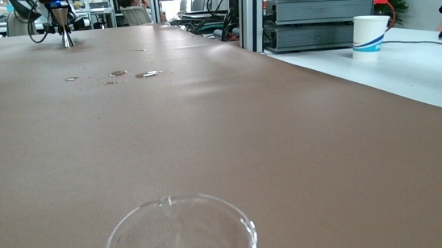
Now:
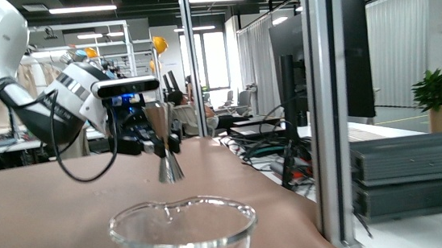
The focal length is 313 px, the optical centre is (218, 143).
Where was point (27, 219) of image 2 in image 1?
[4, 59]
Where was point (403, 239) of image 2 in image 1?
[295, 57]
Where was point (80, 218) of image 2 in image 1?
[54, 57]
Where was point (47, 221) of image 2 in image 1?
[25, 59]
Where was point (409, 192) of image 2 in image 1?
[305, 31]
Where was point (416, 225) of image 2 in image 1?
[306, 53]
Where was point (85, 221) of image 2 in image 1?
[60, 58]
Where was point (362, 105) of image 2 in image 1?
out of view
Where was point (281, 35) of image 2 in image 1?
out of view
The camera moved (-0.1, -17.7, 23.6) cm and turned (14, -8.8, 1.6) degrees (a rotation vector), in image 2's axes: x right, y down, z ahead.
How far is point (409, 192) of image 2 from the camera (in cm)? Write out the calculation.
In image 1: (305, 31)
Lens distortion: small
With the camera's turn undone = (305, 31) rotated by (-14, 8.8, -1.6) degrees = (351, 105)
Parallax in y = 105 − 192 = -87 px
Pixels from centre = 105 − 143 = -38 px
Depth = (focal length × move down − pixels from centre × move ahead) / parallax = (313 × (-17.7) − (-38) × 23.6) / (-87) = (-5540.1 − (-896.8)) / (-87) = -4643.3 / (-87) = 53.4 cm
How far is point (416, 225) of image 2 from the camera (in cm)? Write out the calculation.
In image 1: (306, 53)
Lens distortion: small
With the camera's turn undone = (306, 53) rotated by (-14, 8.8, -1.6) degrees = (354, 126)
Parallax in y = 126 − 225 = -99 px
Pixels from centre = 126 − 143 = -17 px
Depth = (focal length × move down − pixels from centre × move ahead) / parallax = (313 × (-17.7) − (-17) × 23.6) / (-99) = (-5540.1 − (-401.2)) / (-99) = -5138.9 / (-99) = 51.9 cm
